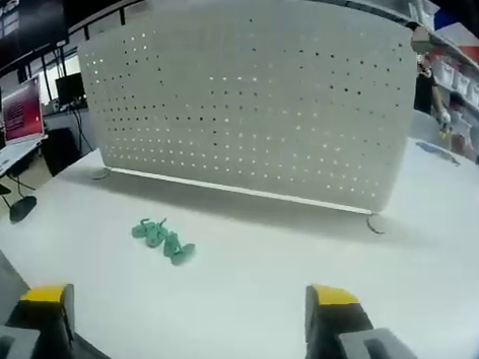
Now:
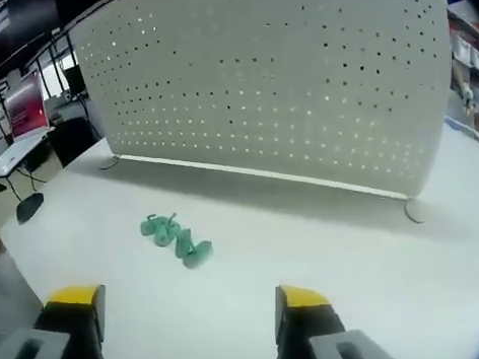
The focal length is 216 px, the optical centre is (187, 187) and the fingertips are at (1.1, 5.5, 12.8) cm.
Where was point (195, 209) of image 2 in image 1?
[182, 216]
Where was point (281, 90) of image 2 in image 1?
[260, 119]
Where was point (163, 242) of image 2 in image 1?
[154, 244]
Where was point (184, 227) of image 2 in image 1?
[171, 232]
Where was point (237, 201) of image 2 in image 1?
[218, 213]
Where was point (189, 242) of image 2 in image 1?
[176, 244]
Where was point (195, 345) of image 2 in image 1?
[183, 330]
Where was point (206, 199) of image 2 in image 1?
[190, 210]
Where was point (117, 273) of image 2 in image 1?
[107, 270]
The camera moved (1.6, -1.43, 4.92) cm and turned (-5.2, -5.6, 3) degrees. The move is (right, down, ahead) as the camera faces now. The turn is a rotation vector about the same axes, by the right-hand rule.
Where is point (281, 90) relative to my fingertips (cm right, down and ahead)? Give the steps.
Match in image 1: (260, 119)
Lens distortion: too large to triangulate
Estimated depth ≈ 26.4 cm
Right of the camera ≈ 13.5 cm
Down from the camera ≈ -13.8 cm
From the fingertips = (right, down, depth) − fingertips = (13.5, -13.8, 26.4) − (1.1, 5.5, 12.8) = (12.4, -19.3, 13.6) cm
Is that point where the fingertips would close? no
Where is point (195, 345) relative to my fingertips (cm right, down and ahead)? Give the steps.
Match in image 1: (183, 330)
Lens distortion: too large to triangulate
Estimated depth ≈ 18.0 cm
Right of the camera ≈ 0.9 cm
Down from the camera ≈ 16.5 cm
From the fingertips = (right, down, depth) − fingertips = (0.9, 16.5, 18.0) − (1.1, 5.5, 12.8) = (-0.2, 11.0, 5.2) cm
Is that point where the fingertips would close? no
